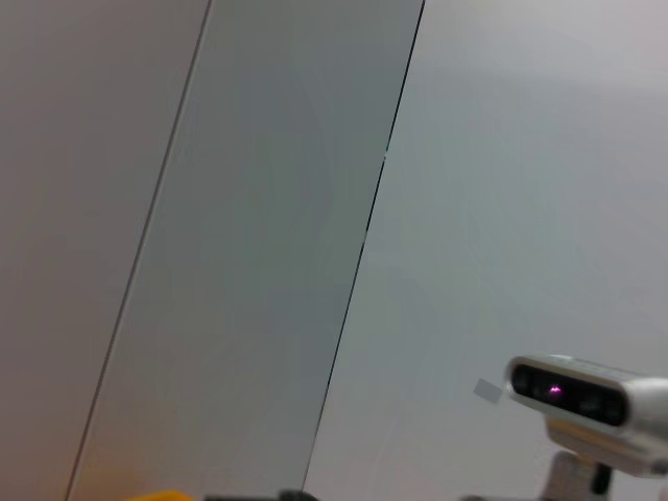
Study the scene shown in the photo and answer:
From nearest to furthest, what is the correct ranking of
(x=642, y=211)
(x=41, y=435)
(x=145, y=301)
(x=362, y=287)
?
(x=41, y=435) < (x=145, y=301) < (x=642, y=211) < (x=362, y=287)

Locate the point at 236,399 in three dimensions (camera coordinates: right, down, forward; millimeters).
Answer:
(-90, 144, 630)

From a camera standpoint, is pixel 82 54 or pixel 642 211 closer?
pixel 82 54

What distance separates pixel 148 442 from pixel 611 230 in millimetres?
537

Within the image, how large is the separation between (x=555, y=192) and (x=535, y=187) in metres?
0.023

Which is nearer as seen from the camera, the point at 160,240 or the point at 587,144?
the point at 160,240

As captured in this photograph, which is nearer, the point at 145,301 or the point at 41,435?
the point at 41,435

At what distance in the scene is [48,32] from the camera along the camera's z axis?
0.383m

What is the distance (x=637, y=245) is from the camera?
2.330 feet

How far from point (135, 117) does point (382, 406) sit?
0.478 m

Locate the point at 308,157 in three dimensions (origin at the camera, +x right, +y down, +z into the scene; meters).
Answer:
(-0.020, -0.101, 0.668)

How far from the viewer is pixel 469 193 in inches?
30.98

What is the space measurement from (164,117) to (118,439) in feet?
0.822

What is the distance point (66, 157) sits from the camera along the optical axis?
410 millimetres

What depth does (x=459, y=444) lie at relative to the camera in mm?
740

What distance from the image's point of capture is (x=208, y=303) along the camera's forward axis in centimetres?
56.4

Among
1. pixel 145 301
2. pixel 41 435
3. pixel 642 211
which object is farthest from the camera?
pixel 642 211

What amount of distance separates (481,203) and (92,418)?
0.509m

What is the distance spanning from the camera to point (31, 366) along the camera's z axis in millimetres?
414

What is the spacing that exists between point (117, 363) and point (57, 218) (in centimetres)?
12.6

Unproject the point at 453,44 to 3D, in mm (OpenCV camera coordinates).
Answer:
(163, -271, 828)

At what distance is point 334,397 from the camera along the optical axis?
802 millimetres

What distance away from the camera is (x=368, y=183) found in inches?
31.70
